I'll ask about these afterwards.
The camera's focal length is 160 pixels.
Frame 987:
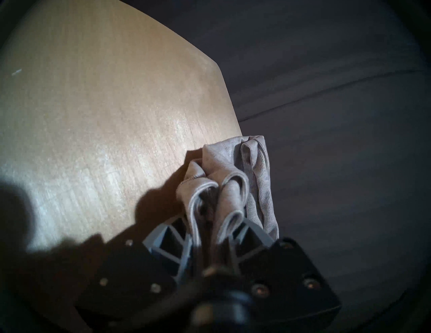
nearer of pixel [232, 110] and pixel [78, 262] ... Pixel [78, 262]
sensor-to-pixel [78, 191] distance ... 0.073 meters
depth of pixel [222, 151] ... 0.162 meters
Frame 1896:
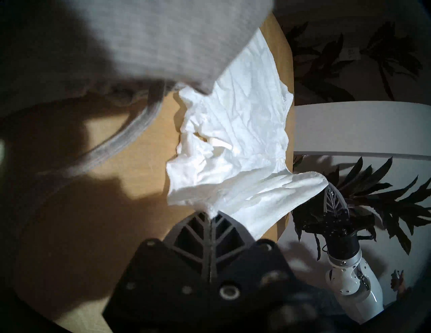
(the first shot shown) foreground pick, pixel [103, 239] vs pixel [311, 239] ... Pixel [103, 239]
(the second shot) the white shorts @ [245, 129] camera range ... 0.208 meters
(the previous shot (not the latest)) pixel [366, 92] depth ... 0.609 meters
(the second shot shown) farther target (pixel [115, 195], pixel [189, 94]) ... Pixel [189, 94]
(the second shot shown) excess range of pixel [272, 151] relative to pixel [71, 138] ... 0.241 meters
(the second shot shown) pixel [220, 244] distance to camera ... 0.082 meters
